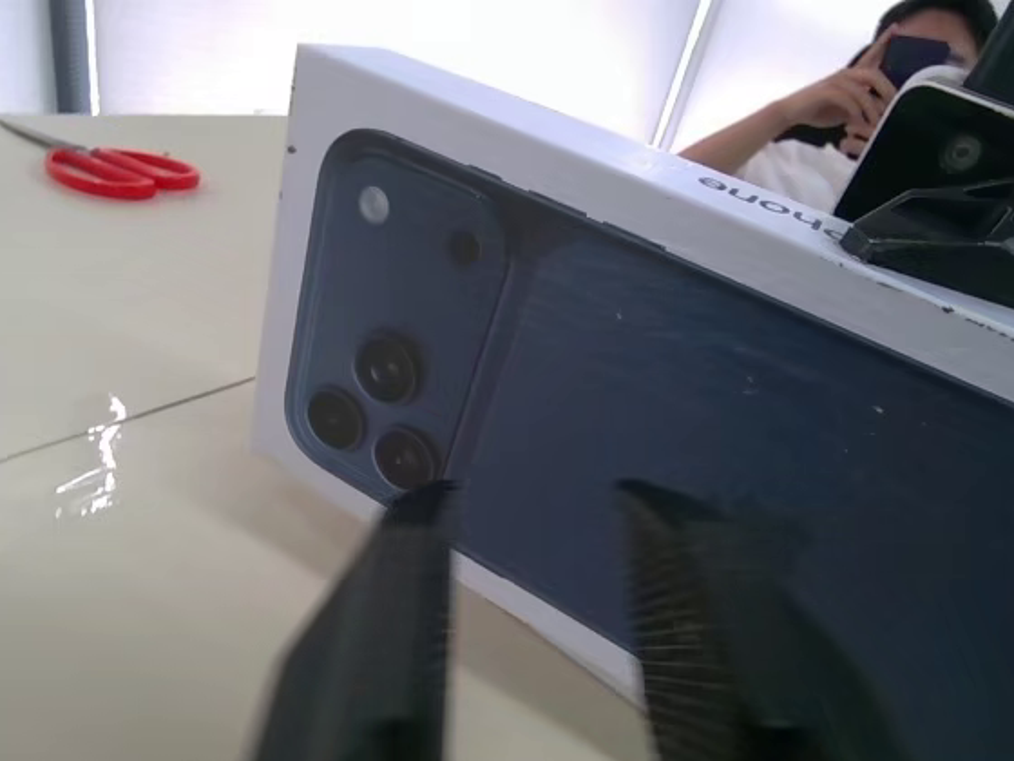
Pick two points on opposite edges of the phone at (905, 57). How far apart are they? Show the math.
True span ~ 7.4 cm
Edges: (882, 70), (936, 40)
Span in pixels = sqrt((936 - 882)**2 + (70 - 40)**2) = 62 px
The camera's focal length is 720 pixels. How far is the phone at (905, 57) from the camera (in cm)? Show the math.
Distance = focal length * true span / span in pixels = 720 * 7.4 / 62 = 85.9 cm
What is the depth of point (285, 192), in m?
0.187
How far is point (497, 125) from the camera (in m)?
0.154
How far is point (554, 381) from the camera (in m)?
0.170
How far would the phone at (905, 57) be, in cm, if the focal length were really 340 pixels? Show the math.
Distance = focal length * true span / span in pixels = 340 * 7.4 / 62 = 40.6 cm
